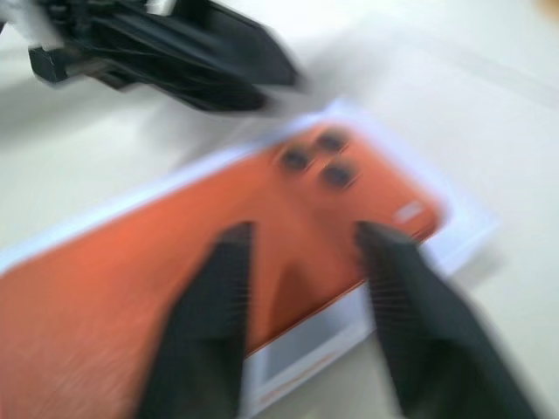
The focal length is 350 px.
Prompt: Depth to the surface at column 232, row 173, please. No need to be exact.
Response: 0.15 m

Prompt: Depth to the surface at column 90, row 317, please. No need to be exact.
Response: 0.11 m

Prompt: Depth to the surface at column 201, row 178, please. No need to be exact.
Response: 0.15 m

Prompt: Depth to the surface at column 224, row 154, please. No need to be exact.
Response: 0.16 m

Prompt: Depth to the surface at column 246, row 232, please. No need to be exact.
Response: 0.09 m

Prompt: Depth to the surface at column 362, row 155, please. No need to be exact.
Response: 0.16 m

